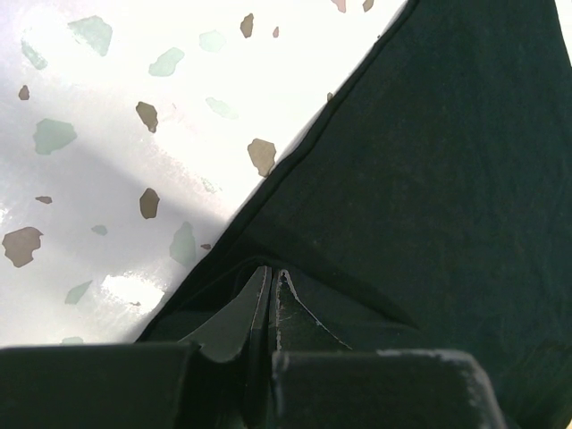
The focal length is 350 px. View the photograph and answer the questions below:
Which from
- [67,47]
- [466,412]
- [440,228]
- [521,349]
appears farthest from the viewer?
[521,349]

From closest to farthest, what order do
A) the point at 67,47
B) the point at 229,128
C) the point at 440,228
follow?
the point at 67,47
the point at 229,128
the point at 440,228

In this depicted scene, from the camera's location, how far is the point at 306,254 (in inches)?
7.96

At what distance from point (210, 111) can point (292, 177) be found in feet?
0.176

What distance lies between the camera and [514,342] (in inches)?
13.85

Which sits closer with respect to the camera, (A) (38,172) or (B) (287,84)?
(A) (38,172)

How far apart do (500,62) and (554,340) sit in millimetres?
339

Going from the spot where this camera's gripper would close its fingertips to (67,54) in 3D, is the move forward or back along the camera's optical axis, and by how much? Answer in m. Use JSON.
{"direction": "back", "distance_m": 0.020}

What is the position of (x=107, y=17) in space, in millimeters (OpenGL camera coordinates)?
(-70, 76, -131)

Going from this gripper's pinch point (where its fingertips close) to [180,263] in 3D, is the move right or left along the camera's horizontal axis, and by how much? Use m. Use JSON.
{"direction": "left", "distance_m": 0.046}

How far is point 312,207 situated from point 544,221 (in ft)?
0.837

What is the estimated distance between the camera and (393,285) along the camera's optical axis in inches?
9.60

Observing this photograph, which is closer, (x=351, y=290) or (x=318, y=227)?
(x=318, y=227)

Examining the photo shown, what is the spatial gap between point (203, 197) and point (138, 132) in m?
0.040

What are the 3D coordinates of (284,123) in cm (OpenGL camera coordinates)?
(-0.4, 4.7, -17.6)

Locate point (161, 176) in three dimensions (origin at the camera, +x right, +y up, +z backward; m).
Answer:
(-0.058, 0.018, -0.155)

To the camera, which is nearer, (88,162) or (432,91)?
(88,162)

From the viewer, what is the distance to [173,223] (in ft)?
0.536

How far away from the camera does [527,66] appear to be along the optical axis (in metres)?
0.251

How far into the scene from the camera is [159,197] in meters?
0.157

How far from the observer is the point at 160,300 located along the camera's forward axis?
0.559 ft

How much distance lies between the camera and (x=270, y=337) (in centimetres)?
8.0

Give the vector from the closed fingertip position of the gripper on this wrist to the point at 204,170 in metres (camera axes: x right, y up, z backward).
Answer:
(-0.033, 0.047, -0.015)

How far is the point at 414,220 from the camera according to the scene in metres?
0.237

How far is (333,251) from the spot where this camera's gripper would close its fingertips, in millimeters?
71

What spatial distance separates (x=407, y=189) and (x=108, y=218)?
174 millimetres

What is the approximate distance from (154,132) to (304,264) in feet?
0.352
